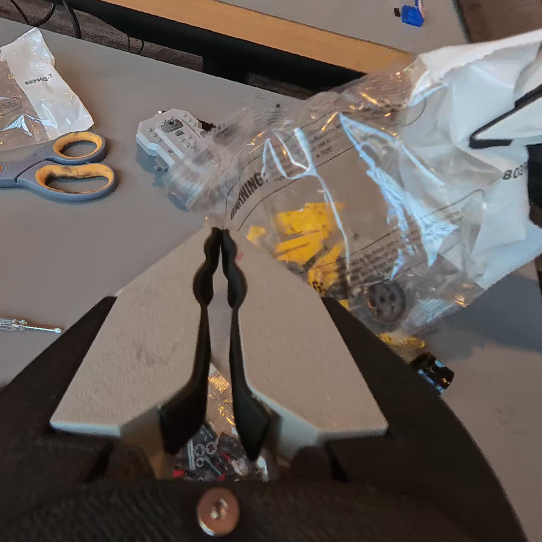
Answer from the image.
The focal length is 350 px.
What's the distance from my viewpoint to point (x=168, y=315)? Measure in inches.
3.4
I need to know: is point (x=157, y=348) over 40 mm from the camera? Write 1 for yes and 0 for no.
1
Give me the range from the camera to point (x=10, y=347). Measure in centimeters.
23.3
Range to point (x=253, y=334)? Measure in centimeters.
8.5
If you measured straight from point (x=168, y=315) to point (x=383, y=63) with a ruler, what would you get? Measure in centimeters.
41.4
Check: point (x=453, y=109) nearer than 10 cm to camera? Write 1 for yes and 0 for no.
0
